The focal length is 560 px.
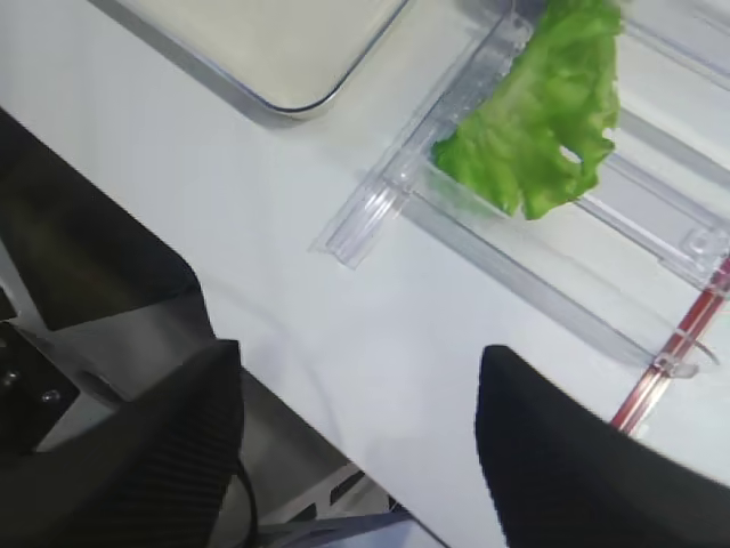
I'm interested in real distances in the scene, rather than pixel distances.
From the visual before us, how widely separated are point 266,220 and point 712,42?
0.27 meters

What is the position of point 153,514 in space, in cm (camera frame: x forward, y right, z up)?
(7.4, -2.8, -3.4)

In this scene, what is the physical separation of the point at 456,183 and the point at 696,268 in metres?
0.13

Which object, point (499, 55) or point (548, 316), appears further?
point (499, 55)

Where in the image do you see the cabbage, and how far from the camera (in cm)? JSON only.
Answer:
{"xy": [542, 109], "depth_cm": 23.9}

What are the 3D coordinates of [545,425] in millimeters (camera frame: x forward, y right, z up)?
(85, 27, -26)

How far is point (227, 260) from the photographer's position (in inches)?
12.46

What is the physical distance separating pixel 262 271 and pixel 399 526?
15.1 centimetres

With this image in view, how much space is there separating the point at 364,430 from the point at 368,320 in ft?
0.19

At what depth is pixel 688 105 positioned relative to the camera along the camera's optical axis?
0.30 metres

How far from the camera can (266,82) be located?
33.6 cm

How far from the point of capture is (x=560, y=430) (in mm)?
83

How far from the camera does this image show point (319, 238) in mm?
313

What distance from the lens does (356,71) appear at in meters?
0.32

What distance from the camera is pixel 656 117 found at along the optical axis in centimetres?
30.5

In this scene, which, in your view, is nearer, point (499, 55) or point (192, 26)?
point (499, 55)

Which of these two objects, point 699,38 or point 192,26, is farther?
point 192,26

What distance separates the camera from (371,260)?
1.007 feet
